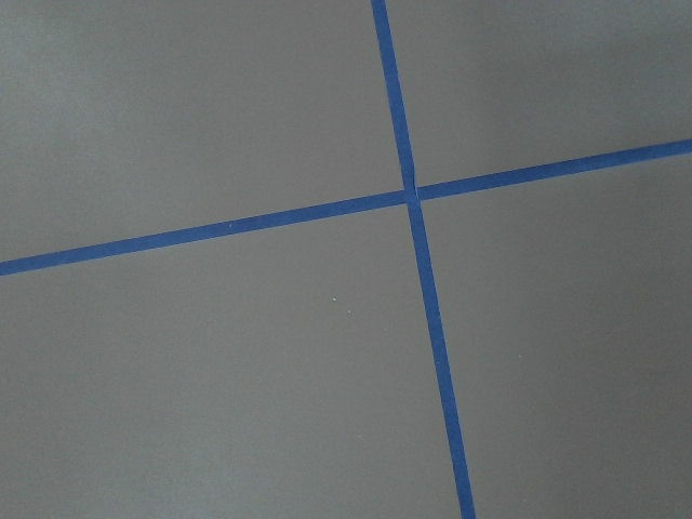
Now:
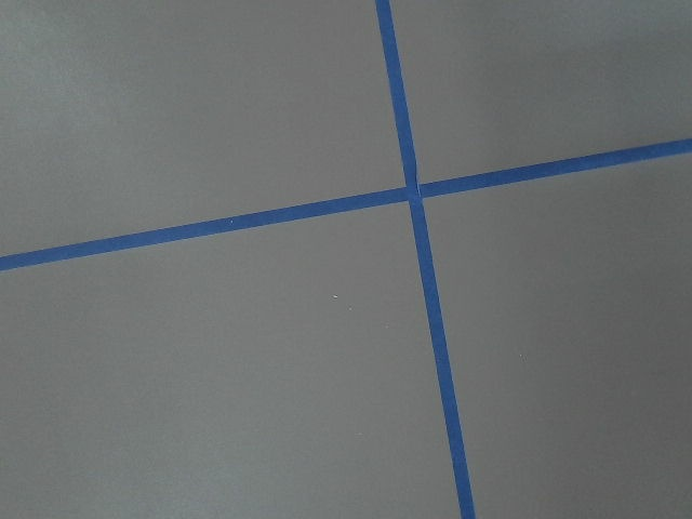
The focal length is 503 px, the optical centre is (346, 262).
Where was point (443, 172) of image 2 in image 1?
[441, 174]
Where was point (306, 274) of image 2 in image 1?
[305, 277]
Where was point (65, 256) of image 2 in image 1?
[64, 261]
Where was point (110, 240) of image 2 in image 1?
[110, 245]
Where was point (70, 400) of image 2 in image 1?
[71, 405]
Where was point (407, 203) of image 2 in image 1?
[405, 206]
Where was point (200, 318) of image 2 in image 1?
[200, 322]
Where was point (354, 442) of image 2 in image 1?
[354, 445]
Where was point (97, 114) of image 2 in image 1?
[96, 119]
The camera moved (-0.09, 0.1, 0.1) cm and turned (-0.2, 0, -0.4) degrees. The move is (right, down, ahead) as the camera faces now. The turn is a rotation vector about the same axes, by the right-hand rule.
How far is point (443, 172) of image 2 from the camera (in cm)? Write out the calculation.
In image 1: (441, 174)
Lens distortion: small
Corrected for the turn = (441, 174) rotated by (0.2, 0, 0.4) degrees = (442, 173)
Shift in x = 442 - 443 = -1 px, too small to triangulate
Estimated depth ≈ 36.2 cm
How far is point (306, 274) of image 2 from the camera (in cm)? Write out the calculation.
In image 1: (305, 277)
Lens distortion: small
Corrected for the turn = (305, 277) rotated by (0.2, 0, 0.4) degrees = (305, 275)
Shift in x = 305 - 306 = -1 px, too small to triangulate
Estimated depth ≈ 36.7 cm
